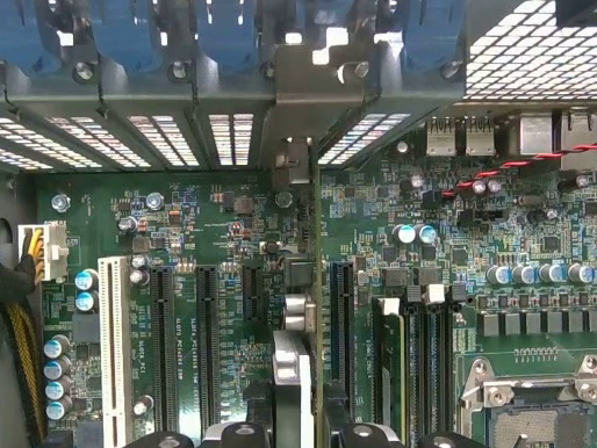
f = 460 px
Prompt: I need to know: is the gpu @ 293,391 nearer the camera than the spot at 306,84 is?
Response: no

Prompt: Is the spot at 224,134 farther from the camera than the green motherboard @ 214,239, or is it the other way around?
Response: the green motherboard @ 214,239

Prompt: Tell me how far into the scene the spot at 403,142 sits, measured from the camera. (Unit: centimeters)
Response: around 20.9 cm

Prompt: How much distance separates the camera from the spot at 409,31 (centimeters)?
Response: around 9.5 cm

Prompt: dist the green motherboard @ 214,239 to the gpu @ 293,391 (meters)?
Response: around 0.089 m

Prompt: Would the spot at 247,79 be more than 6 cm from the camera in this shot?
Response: yes

